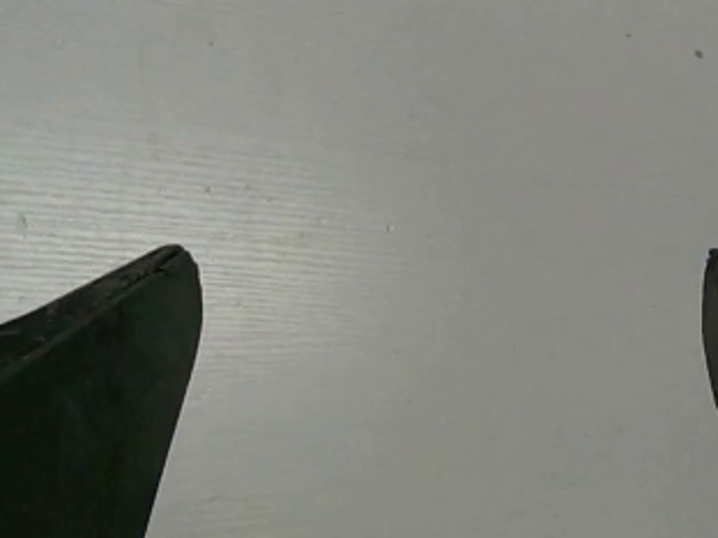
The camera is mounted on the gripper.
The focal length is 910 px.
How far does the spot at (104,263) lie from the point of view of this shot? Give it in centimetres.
about 41.3 cm
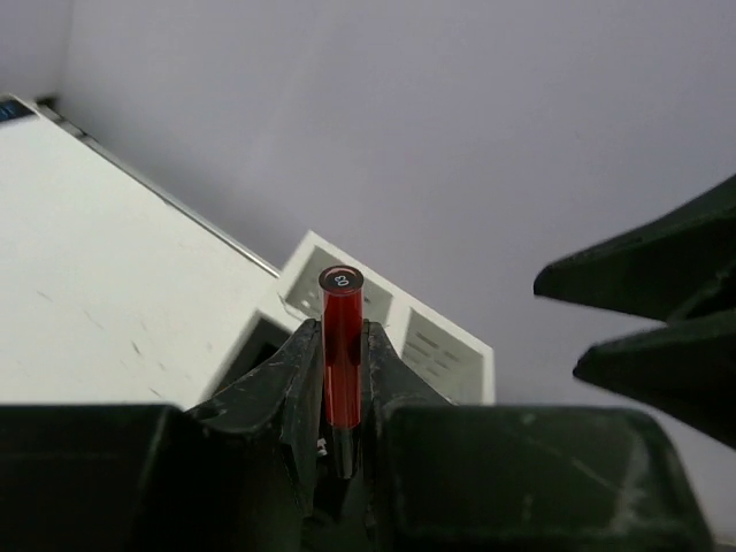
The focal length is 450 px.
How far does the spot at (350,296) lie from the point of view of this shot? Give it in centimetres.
about 13.0 cm
